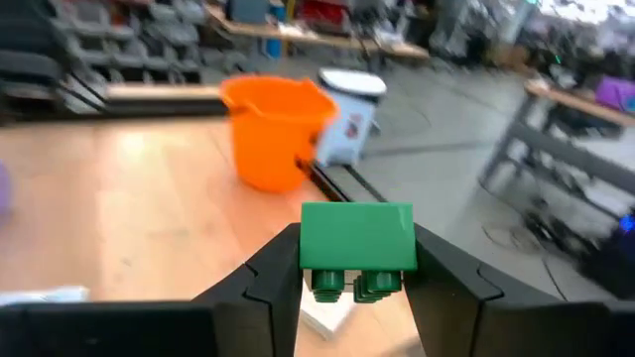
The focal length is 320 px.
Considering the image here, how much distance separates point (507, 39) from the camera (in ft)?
15.628

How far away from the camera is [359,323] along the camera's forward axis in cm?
32.8

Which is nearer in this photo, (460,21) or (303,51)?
(303,51)

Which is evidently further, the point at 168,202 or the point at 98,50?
the point at 98,50

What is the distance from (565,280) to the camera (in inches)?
70.47

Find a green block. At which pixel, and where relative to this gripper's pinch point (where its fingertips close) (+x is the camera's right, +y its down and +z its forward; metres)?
(358, 238), offset (0.000, -0.003, -0.021)

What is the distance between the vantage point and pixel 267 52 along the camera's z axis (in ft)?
12.465

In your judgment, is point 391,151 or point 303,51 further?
point 303,51

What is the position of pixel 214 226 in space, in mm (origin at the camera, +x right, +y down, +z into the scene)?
(-131, 58, 404)

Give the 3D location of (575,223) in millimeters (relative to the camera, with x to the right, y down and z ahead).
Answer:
(1840, 309, 2271)

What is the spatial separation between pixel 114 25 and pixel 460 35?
4892 millimetres

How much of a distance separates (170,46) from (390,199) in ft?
5.549

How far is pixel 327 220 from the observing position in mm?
90

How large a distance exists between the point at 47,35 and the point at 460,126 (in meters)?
3.915

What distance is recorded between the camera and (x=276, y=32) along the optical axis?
6.850 feet

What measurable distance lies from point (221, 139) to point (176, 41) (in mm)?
1686

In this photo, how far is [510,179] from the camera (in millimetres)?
2775

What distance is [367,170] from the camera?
241.3 cm
